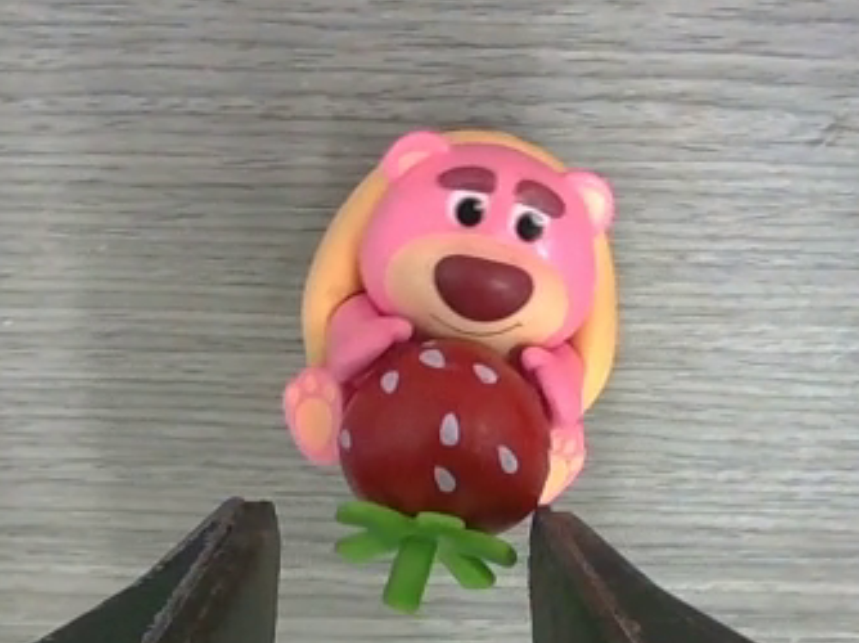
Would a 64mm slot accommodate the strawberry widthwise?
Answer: yes
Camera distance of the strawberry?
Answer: It's roughly 139mm from the lens.
